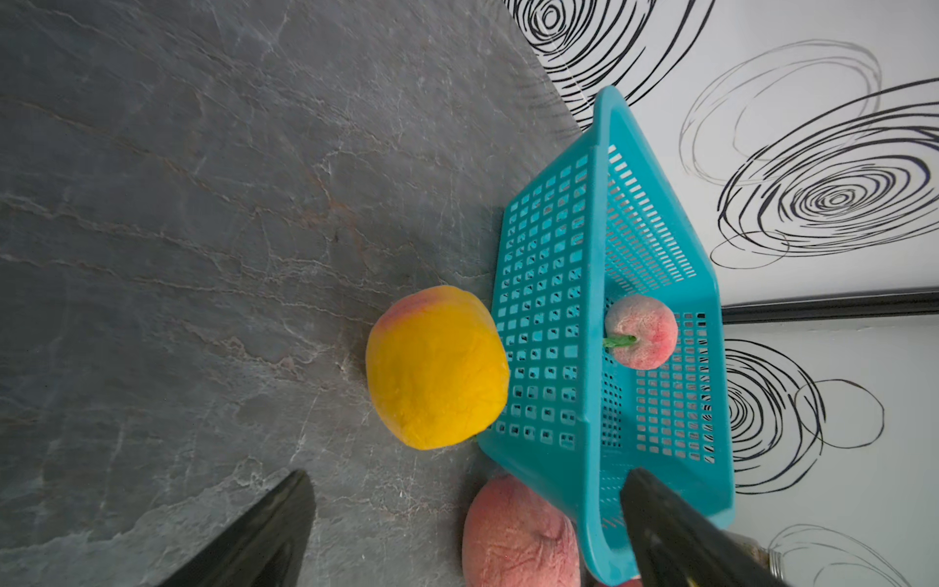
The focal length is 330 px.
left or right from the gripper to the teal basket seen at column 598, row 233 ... right
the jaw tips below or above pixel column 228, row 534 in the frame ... above
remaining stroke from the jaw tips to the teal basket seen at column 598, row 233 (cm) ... 10.9
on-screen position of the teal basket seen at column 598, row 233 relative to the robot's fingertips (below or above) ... above
